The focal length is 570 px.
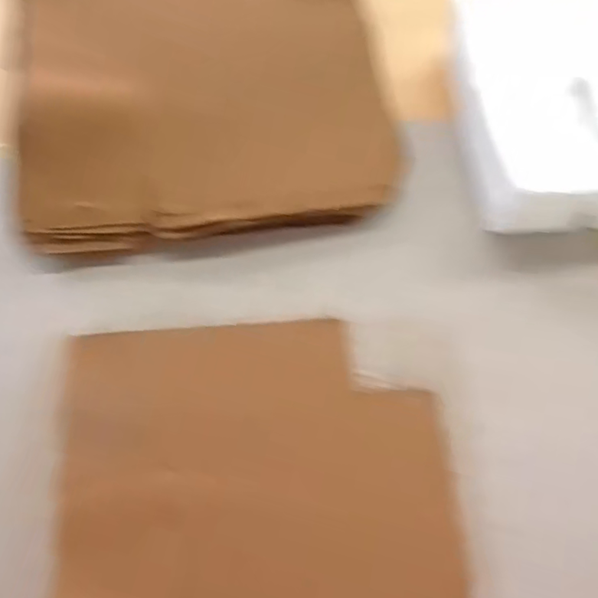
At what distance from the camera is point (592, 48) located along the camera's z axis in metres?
0.431

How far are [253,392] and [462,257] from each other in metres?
0.181

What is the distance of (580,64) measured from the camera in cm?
42.5

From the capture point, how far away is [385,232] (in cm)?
42.2

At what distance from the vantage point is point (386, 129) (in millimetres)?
435

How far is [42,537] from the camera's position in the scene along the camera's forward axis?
328 millimetres

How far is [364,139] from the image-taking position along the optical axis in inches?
17.05

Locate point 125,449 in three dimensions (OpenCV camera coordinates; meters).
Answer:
(-0.112, 0.097, 0.351)

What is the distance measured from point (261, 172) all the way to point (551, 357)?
0.246 metres

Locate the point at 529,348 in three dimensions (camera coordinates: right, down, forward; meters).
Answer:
(0.162, 0.036, 0.420)

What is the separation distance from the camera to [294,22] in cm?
45.1

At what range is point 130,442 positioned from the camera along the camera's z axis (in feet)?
1.156

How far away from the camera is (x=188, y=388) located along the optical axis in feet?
1.208

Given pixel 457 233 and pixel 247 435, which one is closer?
pixel 247 435

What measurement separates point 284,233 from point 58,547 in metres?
0.257

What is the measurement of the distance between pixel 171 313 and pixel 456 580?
9.71 inches

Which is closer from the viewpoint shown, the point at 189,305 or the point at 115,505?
the point at 115,505

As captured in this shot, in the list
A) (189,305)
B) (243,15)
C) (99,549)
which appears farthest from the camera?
(243,15)

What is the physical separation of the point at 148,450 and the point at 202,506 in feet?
0.163

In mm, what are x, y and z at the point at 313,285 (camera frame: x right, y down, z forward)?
(9, -9, 409)

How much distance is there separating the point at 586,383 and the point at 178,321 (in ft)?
0.944

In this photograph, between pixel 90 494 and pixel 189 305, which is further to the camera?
pixel 189 305

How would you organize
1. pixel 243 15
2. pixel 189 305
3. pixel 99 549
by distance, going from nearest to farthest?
1. pixel 99 549
2. pixel 189 305
3. pixel 243 15
